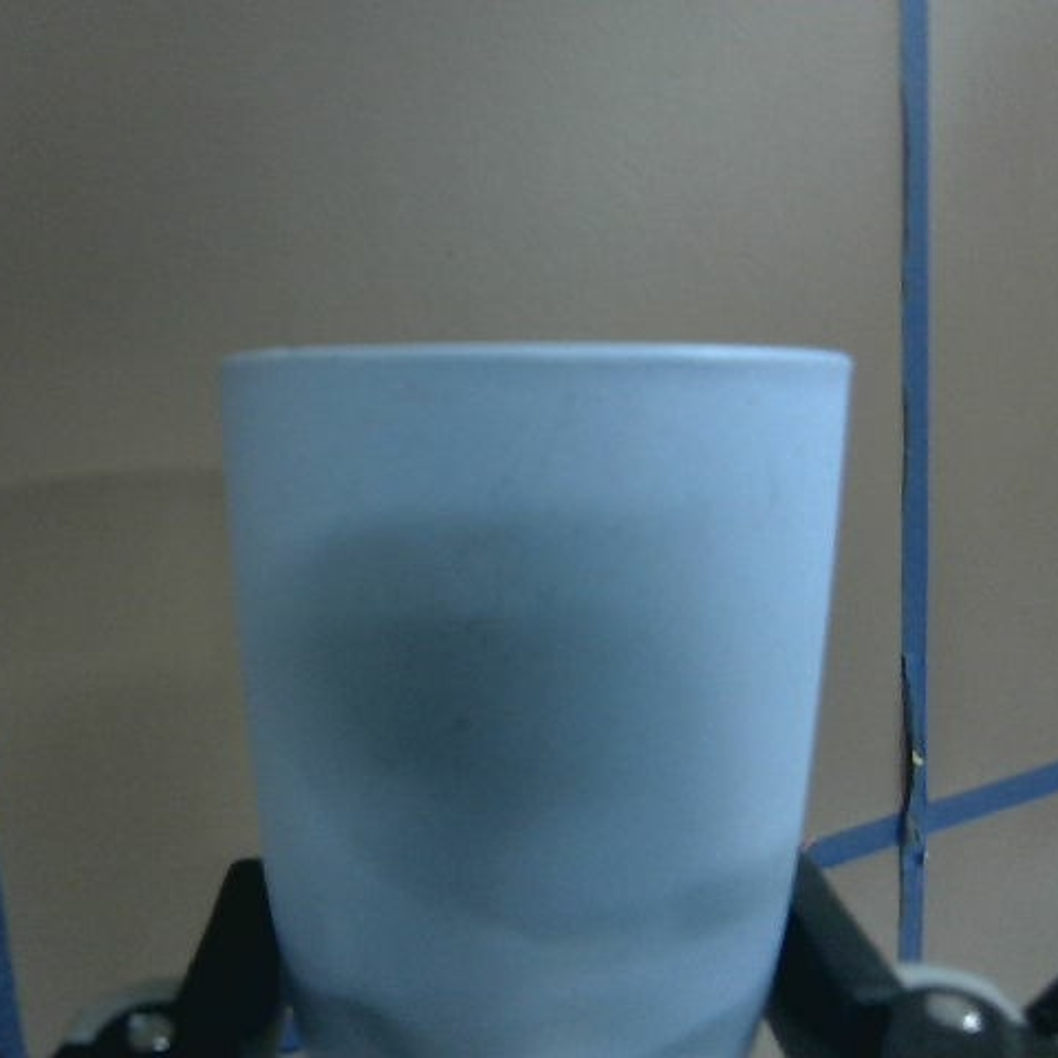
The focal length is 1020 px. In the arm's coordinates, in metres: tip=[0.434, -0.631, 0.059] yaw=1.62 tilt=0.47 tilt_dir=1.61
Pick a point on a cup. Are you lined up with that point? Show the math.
Cup: pixel (534, 664)
Going straight down, the gripper lands at: (514, 900)
Error right in the picture ≈ -0.028 m
Error up in the picture ≈ 0.053 m
Picture right, in the arm's axes = (cos(yaw), sin(yaw)) = (cos(1.62), sin(1.62)) = (-0.049, 0.999)
Picture up, in the arm's axes = (-sin(yaw), cos(yaw)) = (-0.999, -0.049)
Move = error right · picture right + error up · picture up = -0.028 · (-0.049, 0.999) + 0.053 · (-0.999, -0.049) = (-0.052, -0.031) m
Goal = tip + move = (0.434, -0.631) + (-0.052, -0.031) = (0.382, -0.662) m
Length of the move = √((-0.052)² + (-0.031)²) = 0.061 m
Lined up (within 0.02 m)? 0.061 ≥ 0.02, so no
